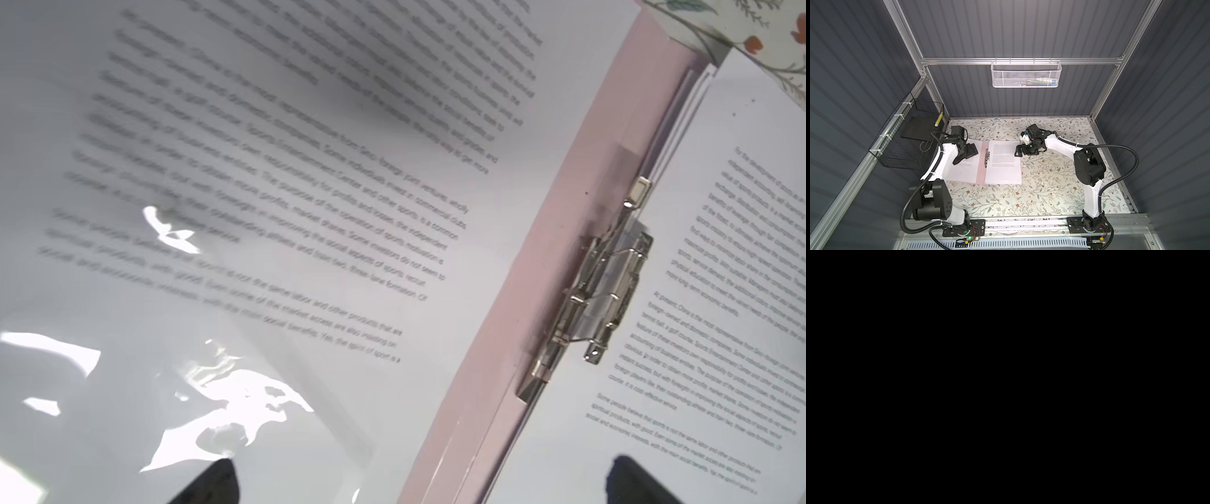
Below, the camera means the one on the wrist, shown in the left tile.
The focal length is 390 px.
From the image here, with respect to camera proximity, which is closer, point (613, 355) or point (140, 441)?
point (140, 441)

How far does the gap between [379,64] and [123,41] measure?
83mm

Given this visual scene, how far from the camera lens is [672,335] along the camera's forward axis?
221mm

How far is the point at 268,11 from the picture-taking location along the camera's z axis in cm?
13.6

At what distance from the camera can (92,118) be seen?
0.129m

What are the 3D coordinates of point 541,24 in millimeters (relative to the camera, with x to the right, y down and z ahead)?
(62, -94, 171)

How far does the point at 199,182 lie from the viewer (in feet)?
0.472

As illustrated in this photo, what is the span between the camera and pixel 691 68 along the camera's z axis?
20.3 cm

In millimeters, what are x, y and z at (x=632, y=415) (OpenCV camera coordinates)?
(140, 93, 227)

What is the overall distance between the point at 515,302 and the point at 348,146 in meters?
0.117

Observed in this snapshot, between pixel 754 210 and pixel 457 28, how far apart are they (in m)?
0.199

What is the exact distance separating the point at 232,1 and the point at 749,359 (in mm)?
321

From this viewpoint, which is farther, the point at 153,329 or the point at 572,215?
the point at 572,215

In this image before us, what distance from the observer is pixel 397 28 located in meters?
0.151

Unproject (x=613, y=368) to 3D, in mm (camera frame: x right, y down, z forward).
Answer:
(124, 64, 220)

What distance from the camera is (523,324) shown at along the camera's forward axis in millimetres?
213

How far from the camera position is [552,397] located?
0.220m

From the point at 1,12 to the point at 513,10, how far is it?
0.559 ft

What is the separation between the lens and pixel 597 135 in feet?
0.664

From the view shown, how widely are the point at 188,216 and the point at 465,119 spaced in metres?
0.117

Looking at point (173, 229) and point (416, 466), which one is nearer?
point (173, 229)

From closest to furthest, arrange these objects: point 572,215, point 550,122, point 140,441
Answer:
1. point 140,441
2. point 550,122
3. point 572,215

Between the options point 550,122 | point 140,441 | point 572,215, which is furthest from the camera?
point 572,215
